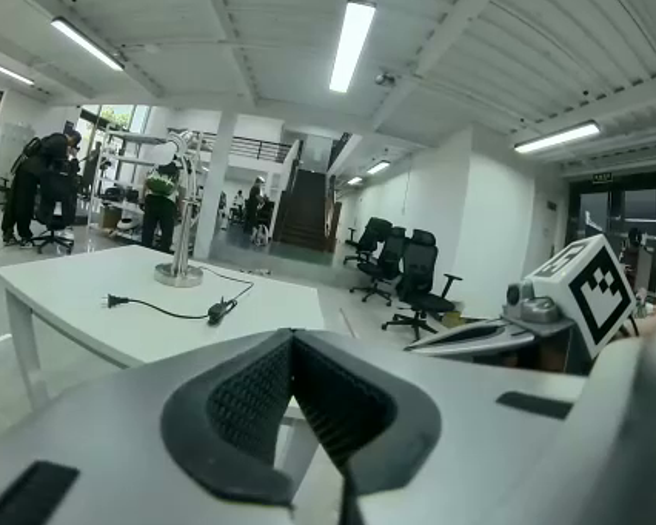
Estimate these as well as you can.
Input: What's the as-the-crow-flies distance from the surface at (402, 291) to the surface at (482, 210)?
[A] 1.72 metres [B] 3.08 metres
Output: [A]
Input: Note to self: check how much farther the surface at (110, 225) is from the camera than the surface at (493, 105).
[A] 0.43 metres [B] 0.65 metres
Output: [A]
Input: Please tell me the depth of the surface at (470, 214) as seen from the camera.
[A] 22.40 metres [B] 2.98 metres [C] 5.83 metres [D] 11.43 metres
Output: [B]
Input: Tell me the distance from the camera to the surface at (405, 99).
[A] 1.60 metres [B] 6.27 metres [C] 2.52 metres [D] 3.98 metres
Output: [C]
